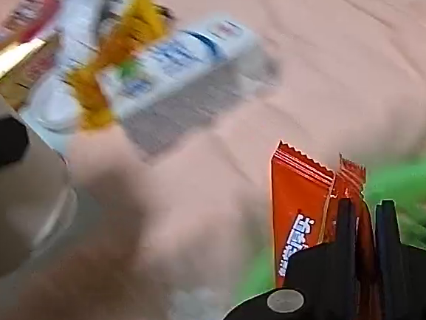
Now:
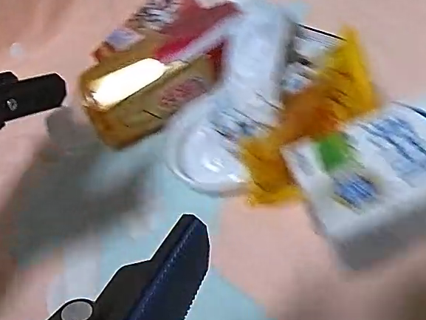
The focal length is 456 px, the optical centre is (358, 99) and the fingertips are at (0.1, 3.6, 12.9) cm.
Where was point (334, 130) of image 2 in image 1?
[129, 56]
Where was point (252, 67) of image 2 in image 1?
[76, 25]
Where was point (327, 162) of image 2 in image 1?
[121, 75]
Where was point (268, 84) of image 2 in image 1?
[87, 34]
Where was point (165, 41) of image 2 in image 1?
[27, 29]
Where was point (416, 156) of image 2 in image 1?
[180, 59]
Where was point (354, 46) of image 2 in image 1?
out of view
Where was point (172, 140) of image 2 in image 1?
[35, 99]
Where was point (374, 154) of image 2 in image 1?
[153, 64]
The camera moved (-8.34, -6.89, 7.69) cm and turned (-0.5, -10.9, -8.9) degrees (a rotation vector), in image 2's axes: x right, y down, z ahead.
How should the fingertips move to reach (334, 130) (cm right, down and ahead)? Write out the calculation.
Match in image 1: (129, 56)
Lens distortion: significant, but it mostly cancels in the depth
With the camera's turn undone = (129, 56) rotated by (0.5, 10.9, 8.9) degrees = (238, 29)
Disparity in y = 29 - 130 = -101 px
Pixels from centre = 29 - 99 = -70 px
Depth = (focal length × move down - pixels from centre × move ahead) / disparity = (456 × (-6.89) - (-70) × 7.69) / (-101) = (-3141.84 - (-538.3)) / (-101) = -2603.54 / (-101) = 25.8 cm
Right of the camera = (x - centre x) × depth / focal length = (334 - 358) × 25.8 / 456 = -1.4 cm
Down from the camera = (y - centre y) × depth / focal length = (130 - 99) × 25.8 / 456 = 1.8 cm
From the fingertips = (right, down, depth) - fingertips = (-1.4, 1.8, 25.8) - (0.1, 3.6, 12.9) = (-1.5, -1.8, 12.9) cm
Would the fingertips close on that exact spot? no
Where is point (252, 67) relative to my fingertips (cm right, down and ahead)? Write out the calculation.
Match in image 1: (76, 25)
Lens distortion: too large to triangulate
Estimated depth ≈ 25.3 cm
Right of the camera = (x - centre x) × depth / focal length = (252 - 358) × 25.3 / 456 = -5.9 cm
Down from the camera = (y - centre y) × depth / focal length = (67 - 99) × 25.3 / 456 = -1.8 cm
From the fingertips = (right, down, depth) - fingertips = (-5.9, -1.8, 25.3) - (0.1, 3.6, 12.9) = (-6.0, -5.4, 12.4) cm
Would the fingertips close on that exact spot? no
